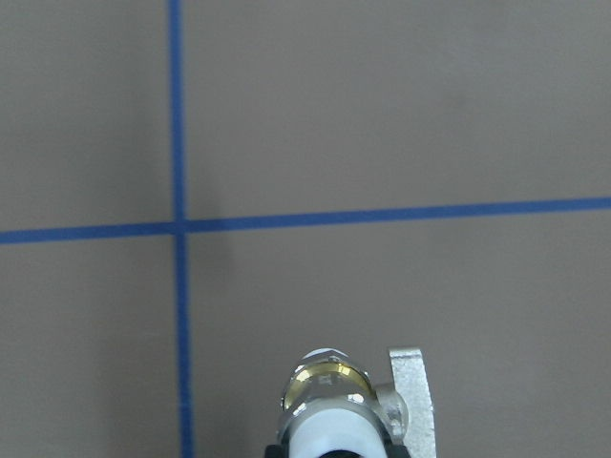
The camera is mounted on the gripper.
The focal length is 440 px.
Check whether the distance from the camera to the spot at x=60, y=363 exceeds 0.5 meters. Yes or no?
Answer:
no
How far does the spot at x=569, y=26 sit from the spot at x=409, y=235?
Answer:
Looks like 0.210 meters.
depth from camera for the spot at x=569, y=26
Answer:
Around 0.349 meters.
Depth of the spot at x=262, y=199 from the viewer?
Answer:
Looks like 0.334 meters.
